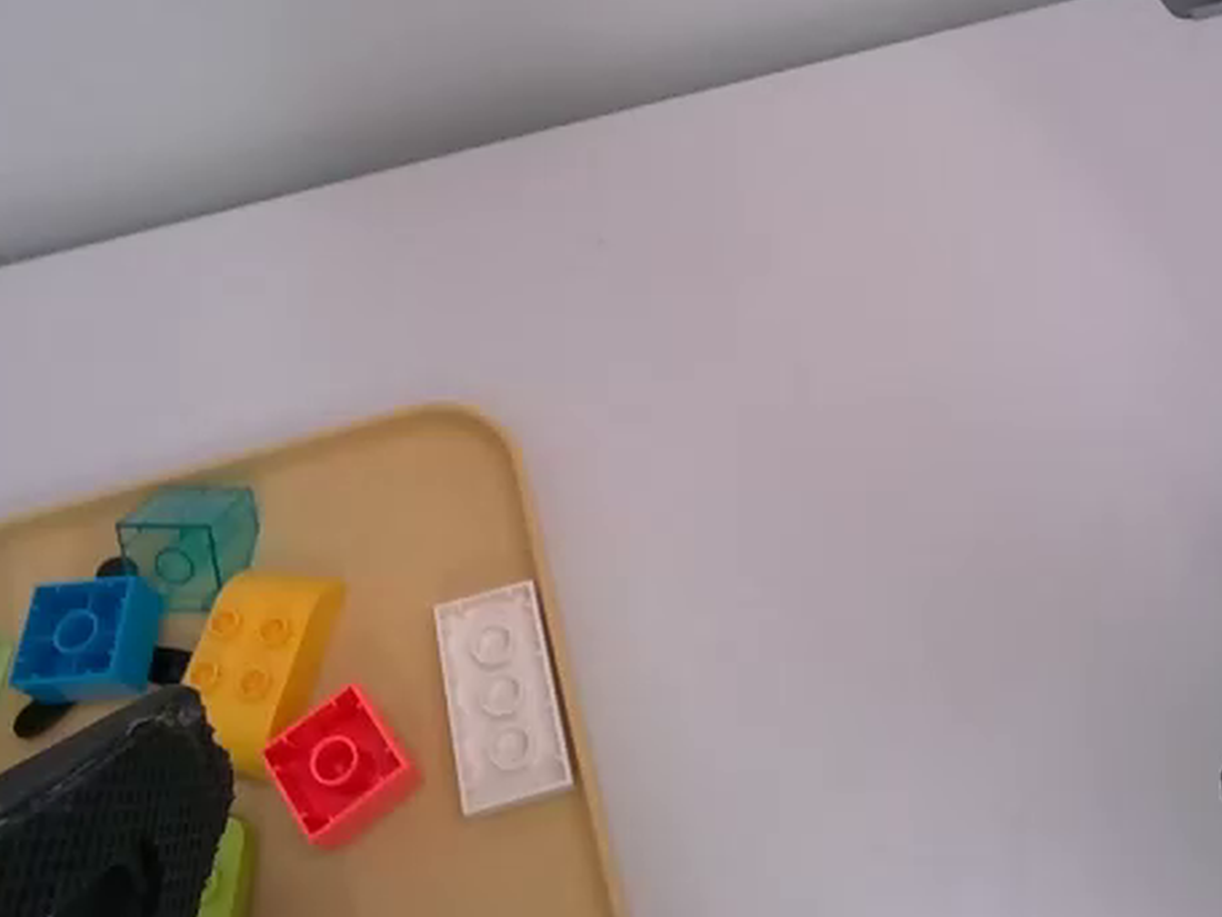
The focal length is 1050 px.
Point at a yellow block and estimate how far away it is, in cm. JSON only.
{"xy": [269, 628], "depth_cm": 32.0}
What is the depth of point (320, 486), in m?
0.366
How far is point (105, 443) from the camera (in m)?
0.384
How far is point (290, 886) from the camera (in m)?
0.298
